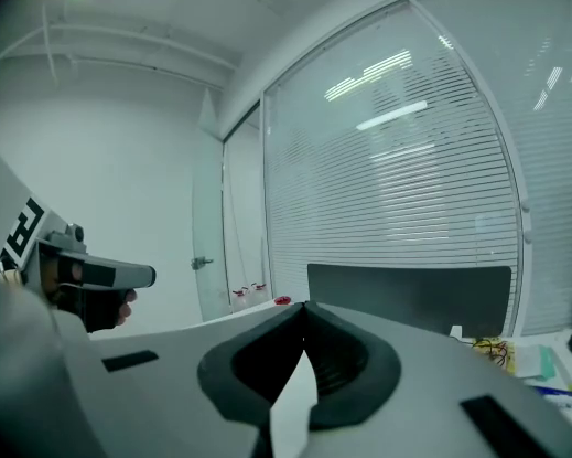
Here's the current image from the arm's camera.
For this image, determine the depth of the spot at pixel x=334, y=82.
About 680 millimetres.
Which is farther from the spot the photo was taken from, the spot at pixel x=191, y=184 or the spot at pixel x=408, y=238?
The spot at pixel x=191, y=184 is the more distant one.
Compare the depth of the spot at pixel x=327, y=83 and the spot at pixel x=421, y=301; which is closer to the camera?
That's the spot at pixel x=421, y=301.
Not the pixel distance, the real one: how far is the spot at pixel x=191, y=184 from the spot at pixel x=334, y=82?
Roughly 1718 millimetres.
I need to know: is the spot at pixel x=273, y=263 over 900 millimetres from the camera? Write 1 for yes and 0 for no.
1
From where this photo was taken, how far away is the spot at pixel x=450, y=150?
That's 359 millimetres.
